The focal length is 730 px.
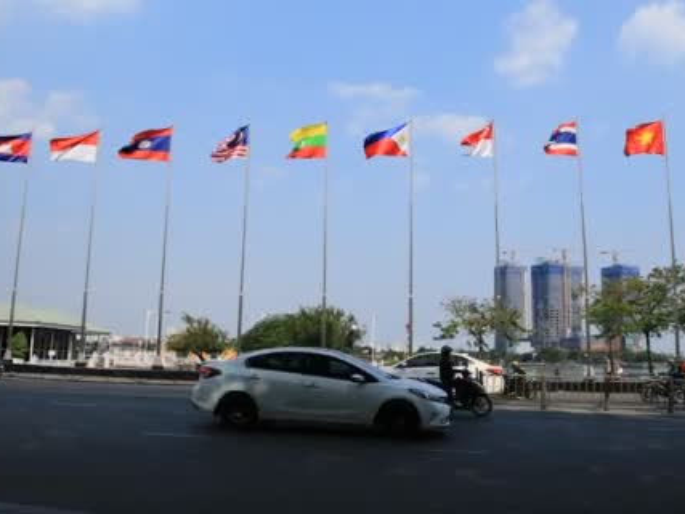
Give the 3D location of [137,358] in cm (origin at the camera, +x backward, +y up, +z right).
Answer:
(-6175, -865, -1745)

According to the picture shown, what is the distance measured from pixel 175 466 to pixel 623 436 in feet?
28.6

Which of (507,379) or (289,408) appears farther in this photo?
(507,379)

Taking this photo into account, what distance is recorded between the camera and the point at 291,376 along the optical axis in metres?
13.0

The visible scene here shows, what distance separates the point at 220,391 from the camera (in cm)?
1334

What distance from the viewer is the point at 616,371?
43.6 metres

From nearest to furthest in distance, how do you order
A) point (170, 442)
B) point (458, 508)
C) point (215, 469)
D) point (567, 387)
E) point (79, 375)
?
point (458, 508), point (215, 469), point (170, 442), point (567, 387), point (79, 375)

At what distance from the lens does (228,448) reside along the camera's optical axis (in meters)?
10.8

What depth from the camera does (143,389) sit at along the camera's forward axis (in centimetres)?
2724

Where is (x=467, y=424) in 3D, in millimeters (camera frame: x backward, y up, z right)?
(-15407, -3548, 2648)

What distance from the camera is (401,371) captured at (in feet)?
81.7

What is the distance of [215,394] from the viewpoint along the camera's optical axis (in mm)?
13359

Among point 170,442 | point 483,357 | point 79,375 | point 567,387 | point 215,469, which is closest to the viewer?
point 215,469

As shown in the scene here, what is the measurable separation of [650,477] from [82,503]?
6.73m

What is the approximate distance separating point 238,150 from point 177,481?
32.3 metres

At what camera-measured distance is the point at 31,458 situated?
9.70m

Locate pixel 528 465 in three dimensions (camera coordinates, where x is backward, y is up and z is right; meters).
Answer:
(-9.95, -2.84, 2.54)

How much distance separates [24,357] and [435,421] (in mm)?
59872

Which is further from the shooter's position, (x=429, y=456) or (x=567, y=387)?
(x=567, y=387)

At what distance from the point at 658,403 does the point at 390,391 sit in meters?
13.6

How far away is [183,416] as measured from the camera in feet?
50.4

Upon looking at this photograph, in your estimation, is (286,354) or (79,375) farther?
(79,375)

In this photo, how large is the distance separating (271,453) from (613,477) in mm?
4611
